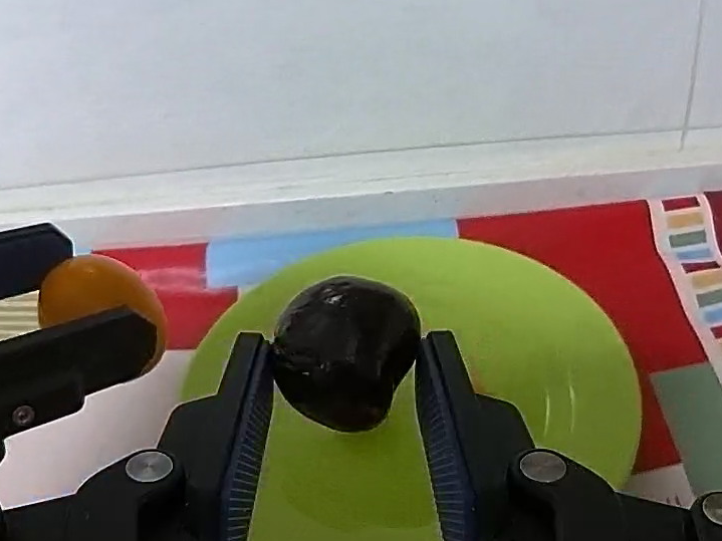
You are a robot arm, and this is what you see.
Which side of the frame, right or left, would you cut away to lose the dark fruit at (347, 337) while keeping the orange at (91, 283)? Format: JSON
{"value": "right"}
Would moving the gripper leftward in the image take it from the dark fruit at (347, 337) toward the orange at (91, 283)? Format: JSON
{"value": "yes"}
